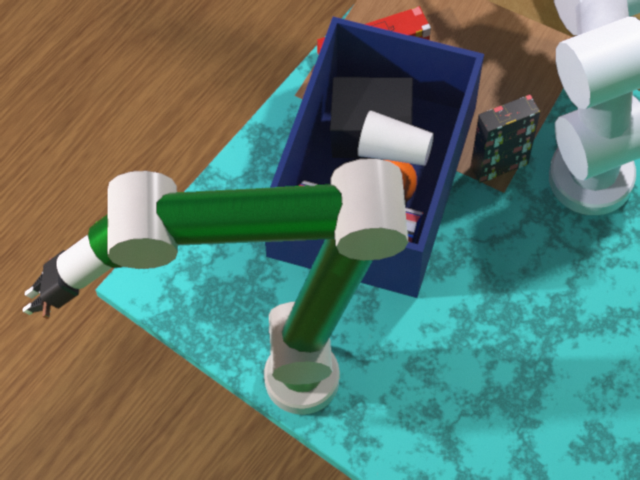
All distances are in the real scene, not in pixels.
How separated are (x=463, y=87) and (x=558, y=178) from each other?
0.224 m

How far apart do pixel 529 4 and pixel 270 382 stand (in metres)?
1.130

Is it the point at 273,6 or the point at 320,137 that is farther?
the point at 273,6

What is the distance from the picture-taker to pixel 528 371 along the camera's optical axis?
2450 millimetres

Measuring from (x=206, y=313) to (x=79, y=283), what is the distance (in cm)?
46.8

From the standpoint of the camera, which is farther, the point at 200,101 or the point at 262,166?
the point at 200,101

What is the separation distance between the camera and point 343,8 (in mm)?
3732

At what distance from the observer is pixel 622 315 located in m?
2.493

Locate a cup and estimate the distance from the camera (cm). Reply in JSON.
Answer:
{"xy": [394, 140], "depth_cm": 243.5}

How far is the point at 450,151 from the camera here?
2438 mm

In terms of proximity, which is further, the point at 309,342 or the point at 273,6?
the point at 273,6

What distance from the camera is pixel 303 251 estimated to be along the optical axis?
248.3 cm

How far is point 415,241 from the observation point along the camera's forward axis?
2536 mm

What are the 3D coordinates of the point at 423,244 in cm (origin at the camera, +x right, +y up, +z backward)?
(15.9, -0.7, -236.3)

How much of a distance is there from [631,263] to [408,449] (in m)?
0.495

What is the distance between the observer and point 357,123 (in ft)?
8.259

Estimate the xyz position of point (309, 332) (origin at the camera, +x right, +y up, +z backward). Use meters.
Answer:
(-0.015, -0.132, -2.197)

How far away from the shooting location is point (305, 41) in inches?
145.25
